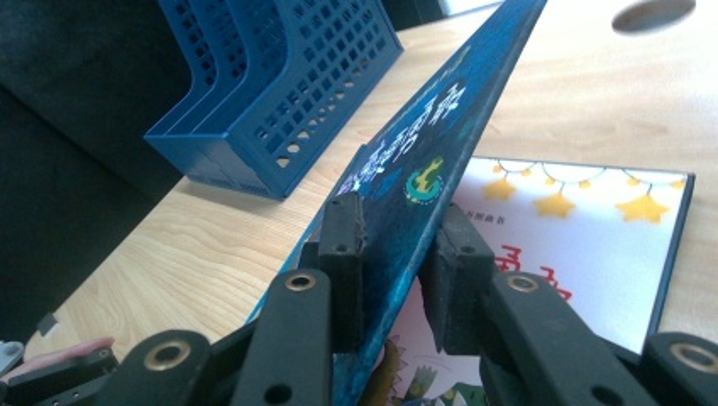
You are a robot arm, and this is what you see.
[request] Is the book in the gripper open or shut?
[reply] Shut
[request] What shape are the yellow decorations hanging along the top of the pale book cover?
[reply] Stars
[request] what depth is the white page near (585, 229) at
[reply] The distance between the lens and the white page near (585, 229) is 19.7 centimeters.
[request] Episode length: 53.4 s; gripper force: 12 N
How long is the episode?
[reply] 53.4 s
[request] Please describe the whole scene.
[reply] A black gripper holds a dark blue book at a slant above a light wooden table. Another book with a pale cover lies beneath it, and a blue plastic rack with holes in its sides stands nearby.
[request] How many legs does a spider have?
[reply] A spider has eight legs.
